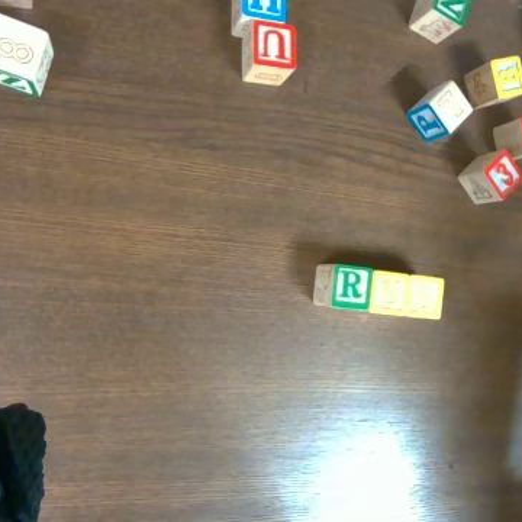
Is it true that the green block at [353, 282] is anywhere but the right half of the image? no
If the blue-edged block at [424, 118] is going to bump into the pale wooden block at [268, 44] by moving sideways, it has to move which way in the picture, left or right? left
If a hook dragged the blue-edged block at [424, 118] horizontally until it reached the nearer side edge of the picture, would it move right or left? right
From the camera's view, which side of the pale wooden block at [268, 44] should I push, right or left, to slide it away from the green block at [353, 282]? right
